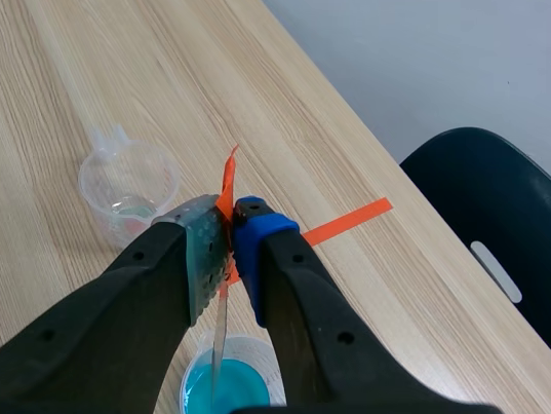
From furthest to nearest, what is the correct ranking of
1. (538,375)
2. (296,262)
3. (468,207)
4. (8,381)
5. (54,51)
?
(468,207) > (54,51) > (538,375) > (296,262) > (8,381)

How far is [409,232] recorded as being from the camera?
1.831 feet

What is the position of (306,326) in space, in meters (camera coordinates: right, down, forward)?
(0.005, 0.021, 0.070)

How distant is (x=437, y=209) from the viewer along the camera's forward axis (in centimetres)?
64.7

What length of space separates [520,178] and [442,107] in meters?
0.564

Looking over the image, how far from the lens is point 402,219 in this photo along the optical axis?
1.859ft

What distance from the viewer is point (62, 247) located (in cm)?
42.0

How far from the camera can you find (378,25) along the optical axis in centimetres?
91.9

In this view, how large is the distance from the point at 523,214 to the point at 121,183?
1.836 feet

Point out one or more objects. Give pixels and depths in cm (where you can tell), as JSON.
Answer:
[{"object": "blue cup", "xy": [234, 396], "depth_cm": 37.9}, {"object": "plate", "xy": [219, 368]}]

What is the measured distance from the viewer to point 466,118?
1.115 metres

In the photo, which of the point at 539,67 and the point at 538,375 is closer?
the point at 538,375

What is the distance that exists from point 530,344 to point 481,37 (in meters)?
0.711

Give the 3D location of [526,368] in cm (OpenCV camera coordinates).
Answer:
(31.2, 20.0, 49.9)

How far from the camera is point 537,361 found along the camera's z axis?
0.508 metres

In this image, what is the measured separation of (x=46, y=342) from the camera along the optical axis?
6.1 centimetres

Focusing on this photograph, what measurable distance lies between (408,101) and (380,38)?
0.213m

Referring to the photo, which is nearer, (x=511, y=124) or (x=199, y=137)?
(x=199, y=137)
